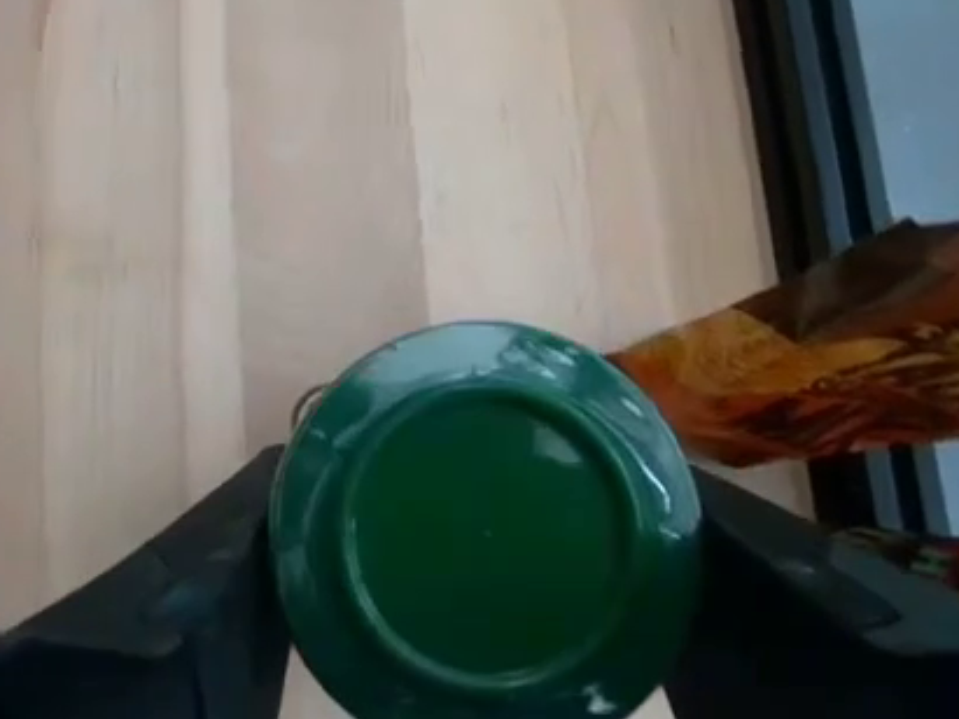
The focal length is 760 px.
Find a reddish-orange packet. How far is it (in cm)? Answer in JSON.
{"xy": [941, 337], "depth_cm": 10.2}
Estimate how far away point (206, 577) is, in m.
0.067
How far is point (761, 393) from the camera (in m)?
0.132
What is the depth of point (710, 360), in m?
0.134
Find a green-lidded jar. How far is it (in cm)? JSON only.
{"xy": [484, 514], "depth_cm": 7.4}
